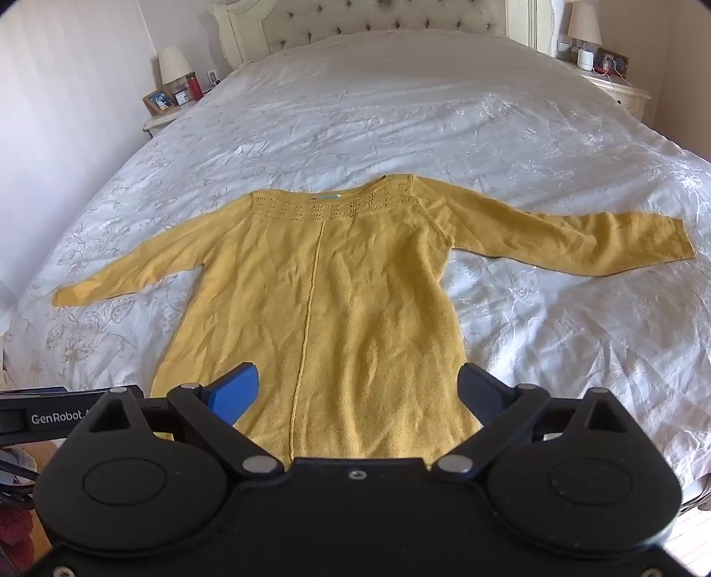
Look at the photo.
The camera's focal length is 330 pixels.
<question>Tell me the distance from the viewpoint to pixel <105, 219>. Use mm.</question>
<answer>Roughly 652 mm.</answer>
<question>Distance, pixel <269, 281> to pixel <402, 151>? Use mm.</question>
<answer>~381 mm</answer>
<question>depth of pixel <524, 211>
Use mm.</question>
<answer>Around 443 mm.</answer>
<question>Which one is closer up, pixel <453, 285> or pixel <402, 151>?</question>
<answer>Pixel <453, 285>, by the look of it.</answer>
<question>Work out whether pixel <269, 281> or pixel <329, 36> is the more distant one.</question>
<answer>Pixel <329, 36>, it's more distant.</answer>
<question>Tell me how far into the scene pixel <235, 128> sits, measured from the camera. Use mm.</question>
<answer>Close to 859 mm.</answer>
